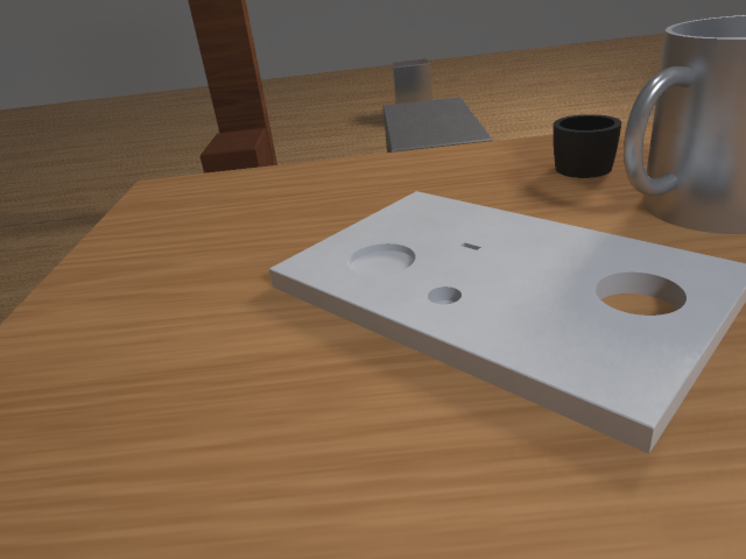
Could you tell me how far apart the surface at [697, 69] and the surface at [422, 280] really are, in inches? 7.2
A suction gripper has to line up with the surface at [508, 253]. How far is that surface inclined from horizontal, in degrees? 0
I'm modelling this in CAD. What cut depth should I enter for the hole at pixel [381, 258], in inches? 0.2
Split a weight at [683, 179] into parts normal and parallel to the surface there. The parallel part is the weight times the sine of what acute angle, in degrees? 90
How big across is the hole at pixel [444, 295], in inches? 0.7
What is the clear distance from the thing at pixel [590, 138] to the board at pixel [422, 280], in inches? 3.9
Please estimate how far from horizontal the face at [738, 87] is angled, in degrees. 90
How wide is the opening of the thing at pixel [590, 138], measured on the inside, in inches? 1.5
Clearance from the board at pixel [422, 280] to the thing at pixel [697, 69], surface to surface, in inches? 1.4
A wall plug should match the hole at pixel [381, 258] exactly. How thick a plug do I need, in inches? 1.5
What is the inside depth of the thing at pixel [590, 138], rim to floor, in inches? 1.3
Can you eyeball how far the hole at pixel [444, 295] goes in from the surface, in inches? 0.3
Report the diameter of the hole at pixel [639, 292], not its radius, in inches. 1.5
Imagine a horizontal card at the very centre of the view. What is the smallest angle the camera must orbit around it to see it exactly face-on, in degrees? 61
